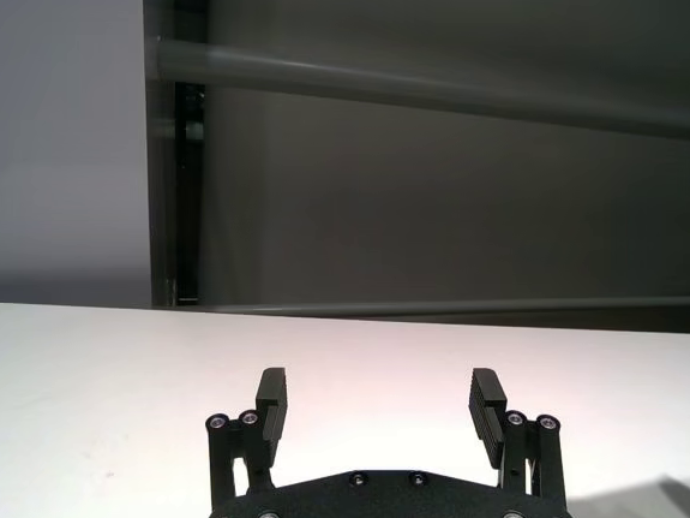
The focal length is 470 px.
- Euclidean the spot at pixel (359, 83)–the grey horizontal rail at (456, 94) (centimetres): 14
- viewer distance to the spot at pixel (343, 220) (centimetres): 90
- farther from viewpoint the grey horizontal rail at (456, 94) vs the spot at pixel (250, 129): spot at pixel (250, 129)
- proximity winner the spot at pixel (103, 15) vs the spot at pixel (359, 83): spot at pixel (103, 15)
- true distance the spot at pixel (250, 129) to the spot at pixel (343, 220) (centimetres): 24
